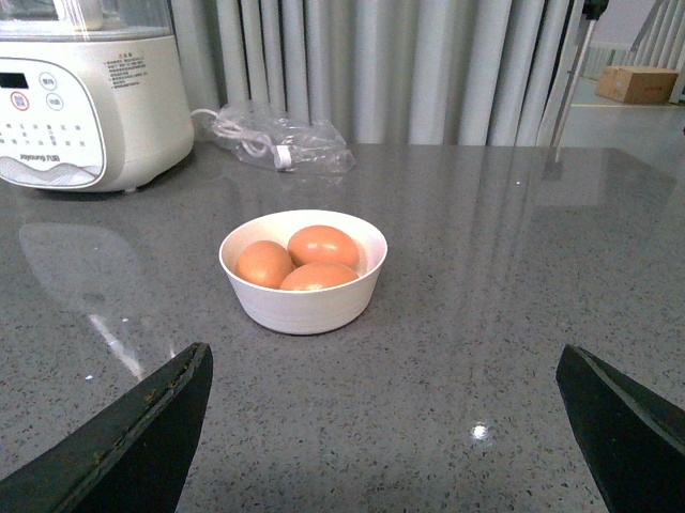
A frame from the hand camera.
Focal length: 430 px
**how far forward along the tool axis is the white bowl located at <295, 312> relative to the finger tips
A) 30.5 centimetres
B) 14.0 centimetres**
B

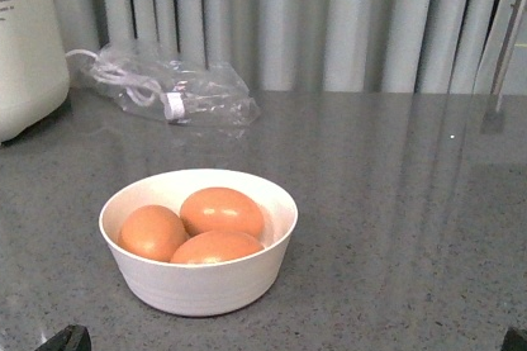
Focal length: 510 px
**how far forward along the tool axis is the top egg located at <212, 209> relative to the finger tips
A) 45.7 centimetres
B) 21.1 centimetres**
B

